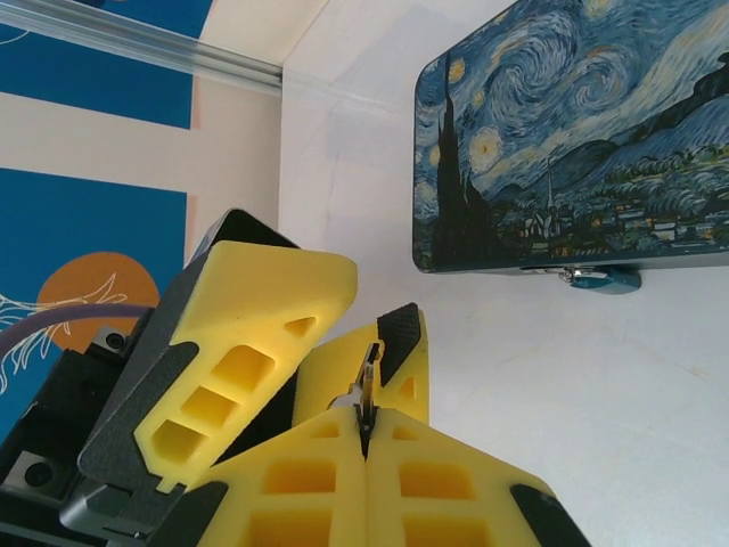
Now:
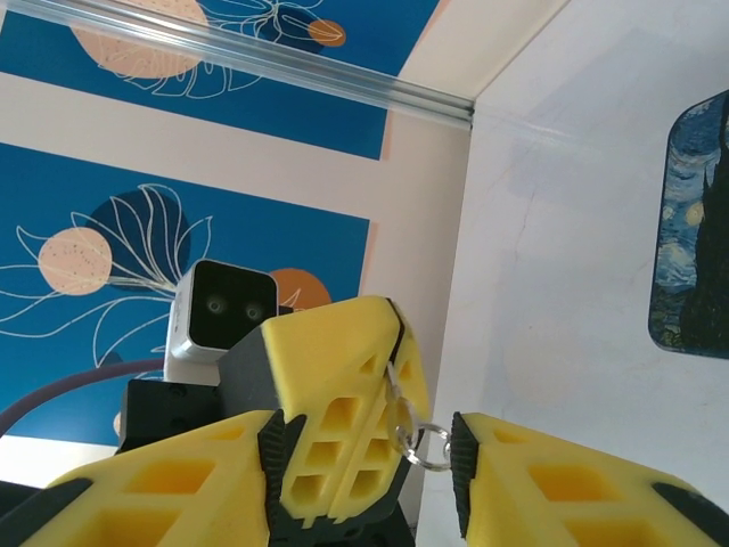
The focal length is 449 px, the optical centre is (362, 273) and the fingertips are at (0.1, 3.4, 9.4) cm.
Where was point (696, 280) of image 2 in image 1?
[439, 211]
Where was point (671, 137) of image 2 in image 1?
[416, 91]
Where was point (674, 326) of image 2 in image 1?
[428, 251]
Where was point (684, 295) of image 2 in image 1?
[432, 225]
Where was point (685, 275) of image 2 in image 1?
[432, 207]
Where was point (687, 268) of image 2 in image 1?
[433, 201]
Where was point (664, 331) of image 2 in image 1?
[422, 256]
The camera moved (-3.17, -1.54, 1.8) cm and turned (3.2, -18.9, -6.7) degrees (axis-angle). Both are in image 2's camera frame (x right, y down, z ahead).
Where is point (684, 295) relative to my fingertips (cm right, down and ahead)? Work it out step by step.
Match in image 1: (432, 225)
Lens distortion: small
With the camera's turn undone = (432, 225) rotated by (-3.2, 18.9, 6.7) degrees = (602, 265)
Shift in x = 602 - 684 = -82 px
Pixels from centre = 602 - 362 = 240 px
Depth = (focal length · move right - pixels from centre · move ahead) / shift = (449 · (-3.17) - 240 · 1.8) / (-82) = (-1423.33 - 432) / (-82) = -1855.33 / (-82) = 22.6 cm
Right of the camera ≈ 16.4 cm
Down from the camera ≈ 1.1 cm
Offset = (right, down, depth) - fingertips = (16.4, 1.1, 22.6) - (0.1, 3.4, 9.4) = (16.3, -2.3, 13.2) cm
Is that point where the fingertips would close? no
